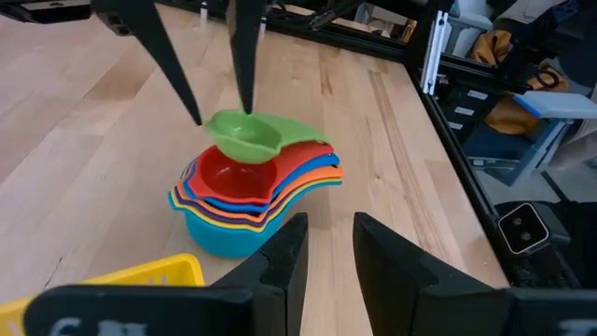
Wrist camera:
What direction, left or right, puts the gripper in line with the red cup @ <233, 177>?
Left.
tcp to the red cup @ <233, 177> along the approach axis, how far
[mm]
Roughly 125 millimeters.
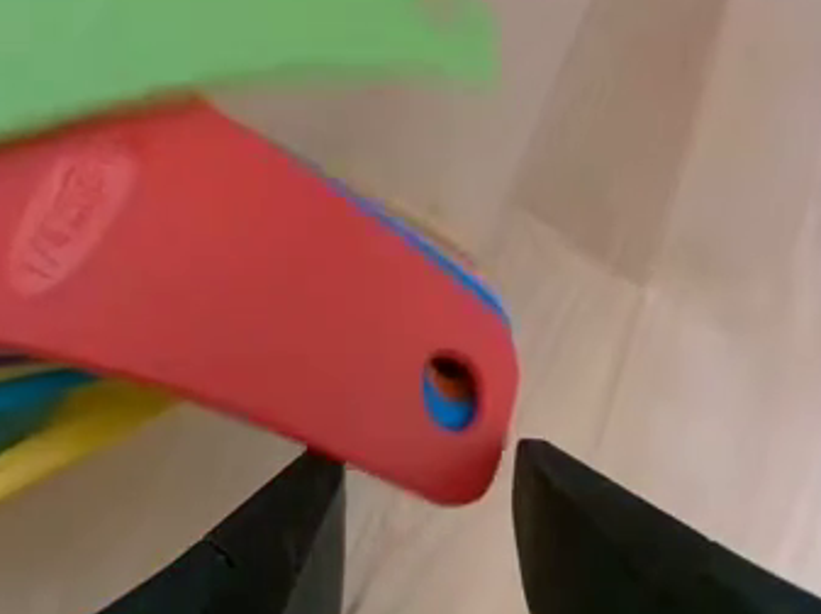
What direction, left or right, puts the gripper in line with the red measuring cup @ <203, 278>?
Left.
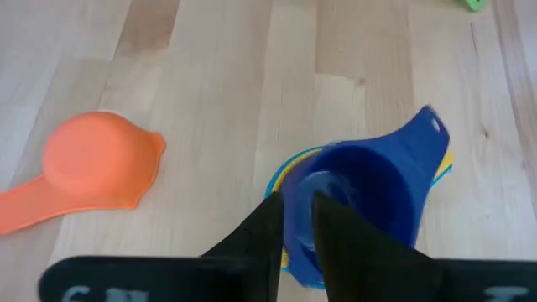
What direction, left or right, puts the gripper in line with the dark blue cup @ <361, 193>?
Right.
